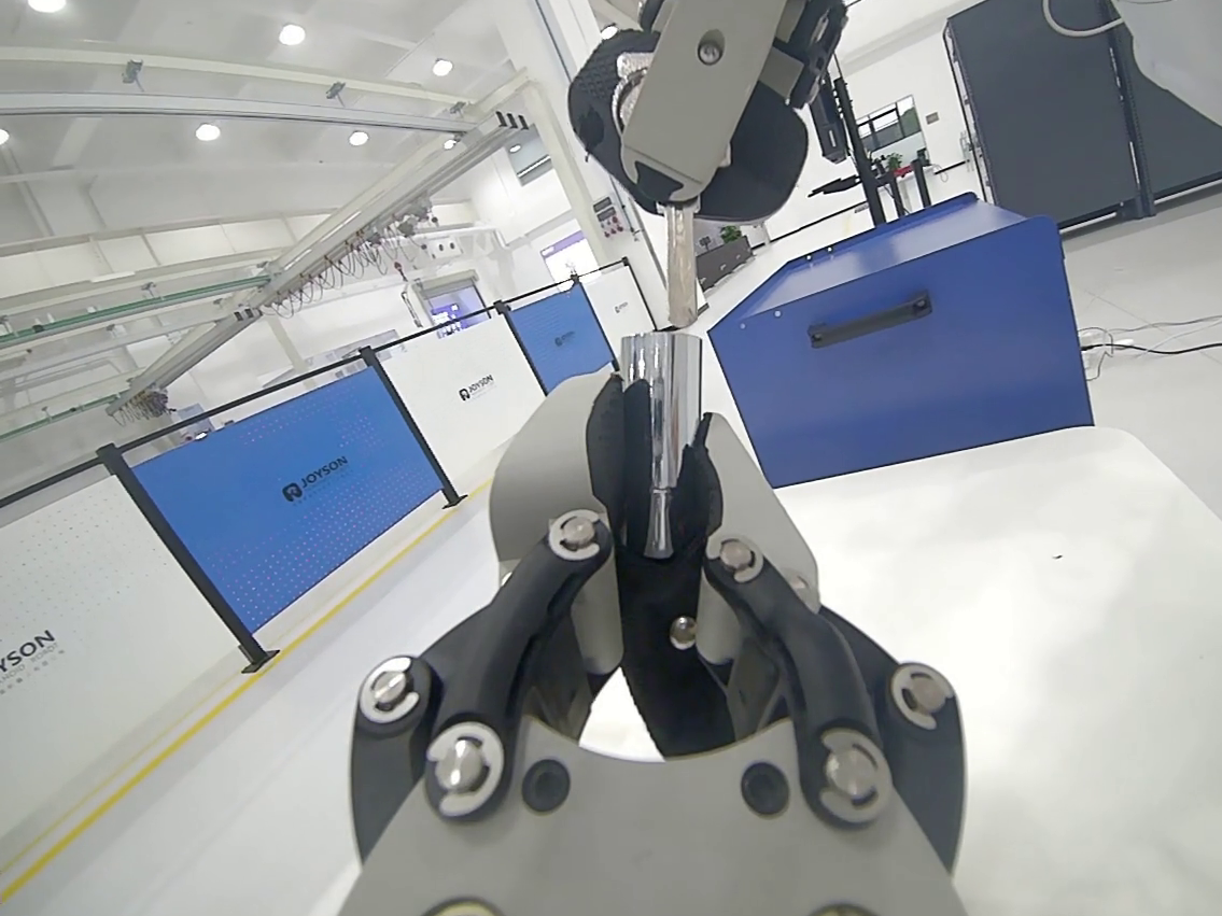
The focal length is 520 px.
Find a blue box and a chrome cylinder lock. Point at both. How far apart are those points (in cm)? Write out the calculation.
Blue box: at (904, 352), depth: about 62.0 cm
Chrome cylinder lock: at (663, 388), depth: about 11.4 cm
Difference in the image plane: about 30.7 cm
Depth difference = 62.0 - 11.4 = 50.6 cm
Straight-line distance = sqrt(difference in the image plane^2 + depth difference^2) = sqrt(30.7^2 + 50.6^2) = 59.2 cm
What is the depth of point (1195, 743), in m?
0.236
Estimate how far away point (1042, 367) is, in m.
0.570
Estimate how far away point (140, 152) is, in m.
3.783
